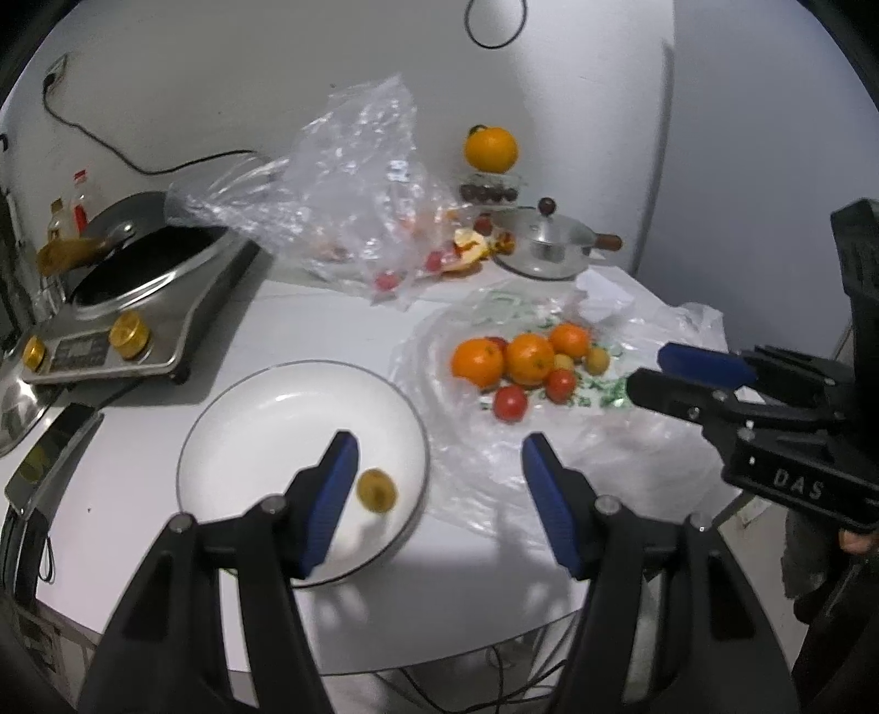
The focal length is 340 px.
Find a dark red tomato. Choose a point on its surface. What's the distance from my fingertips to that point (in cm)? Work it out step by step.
Where the fingertips would meet: pixel (436, 442), depth ~ 13.1 cm
Dark red tomato: pixel (511, 400), depth ~ 25.0 cm
Ahead = object depth - fingertip depth = 25.0 - 13.1 = 11.9 cm
Right of the fingertips ~ 5.6 cm
Down from the fingertips ~ 0.0 cm
Distance = sqrt(ahead**2 + right**2 + down**2) = sqrt(11.9**2 + 5.6**2 + 0.0**2) = 13.2 cm
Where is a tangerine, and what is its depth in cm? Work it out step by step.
Position in the image: (477, 360)
Edges: (455, 349), (503, 373)
Size in the image = sqrt((503 - 455)**2 + (373 - 349)**2) = 54 px
Physical size ~ 4.3 cm
Depth = focal length * physical size / size in the image = 340 * 4.3 / 54 = 27.1 cm
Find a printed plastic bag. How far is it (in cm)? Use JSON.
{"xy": [642, 457], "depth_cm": 22.4}
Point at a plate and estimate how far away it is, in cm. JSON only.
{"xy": [273, 425], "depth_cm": 23.6}
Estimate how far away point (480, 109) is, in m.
0.546
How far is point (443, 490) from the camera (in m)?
0.209
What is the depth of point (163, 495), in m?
0.179
